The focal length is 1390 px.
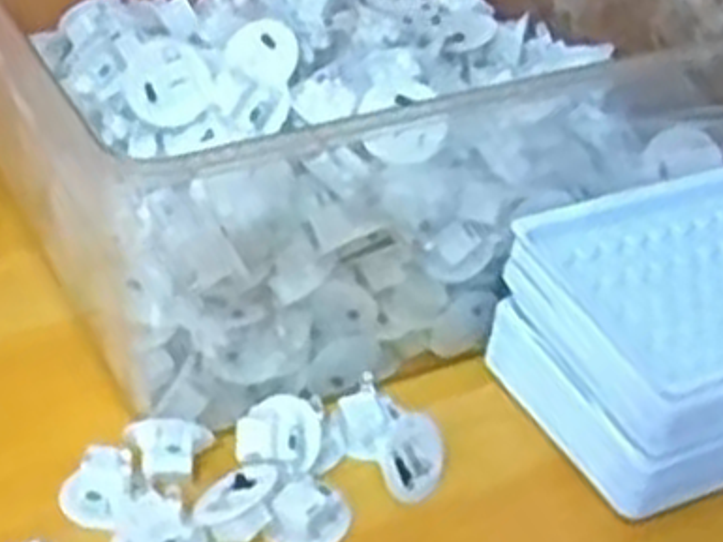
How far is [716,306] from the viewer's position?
51.8 centimetres

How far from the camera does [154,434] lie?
50.3 centimetres

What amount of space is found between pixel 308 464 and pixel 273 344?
46 mm

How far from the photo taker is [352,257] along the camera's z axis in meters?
0.525

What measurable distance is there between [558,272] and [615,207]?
0.045 metres

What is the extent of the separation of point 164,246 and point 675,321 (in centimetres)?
18.7

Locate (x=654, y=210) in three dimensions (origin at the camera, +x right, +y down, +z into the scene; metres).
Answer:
(0.115, -0.024, 0.547)

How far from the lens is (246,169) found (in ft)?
1.628

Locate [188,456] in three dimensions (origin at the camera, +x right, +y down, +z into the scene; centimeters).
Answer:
(-6.2, 6.7, 50.4)

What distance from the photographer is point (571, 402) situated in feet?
1.715

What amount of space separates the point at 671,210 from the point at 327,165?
14.0 cm

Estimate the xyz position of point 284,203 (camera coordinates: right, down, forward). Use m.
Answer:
(-0.028, -0.025, 0.508)

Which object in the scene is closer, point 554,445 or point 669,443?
point 669,443

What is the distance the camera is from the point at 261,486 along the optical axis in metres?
0.494

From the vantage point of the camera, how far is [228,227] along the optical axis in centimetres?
50.3

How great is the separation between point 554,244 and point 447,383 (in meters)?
0.082

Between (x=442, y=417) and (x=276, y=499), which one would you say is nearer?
(x=276, y=499)

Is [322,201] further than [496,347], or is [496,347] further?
[496,347]

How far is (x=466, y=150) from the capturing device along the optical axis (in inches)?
20.76

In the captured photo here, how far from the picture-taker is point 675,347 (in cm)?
49.7

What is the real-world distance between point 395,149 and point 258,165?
0.052 metres
